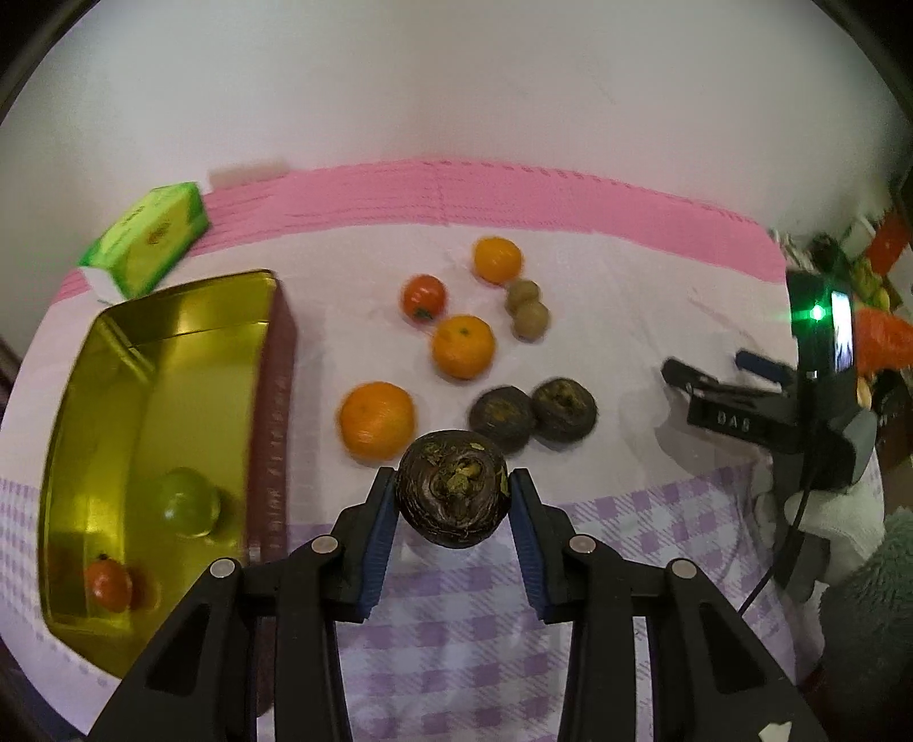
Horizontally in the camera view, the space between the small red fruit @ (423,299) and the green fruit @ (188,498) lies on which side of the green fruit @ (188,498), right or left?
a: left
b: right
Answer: b
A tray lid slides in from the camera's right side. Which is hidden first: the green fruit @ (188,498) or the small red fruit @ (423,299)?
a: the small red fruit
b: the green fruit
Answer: a
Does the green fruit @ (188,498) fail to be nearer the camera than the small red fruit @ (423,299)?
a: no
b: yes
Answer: a
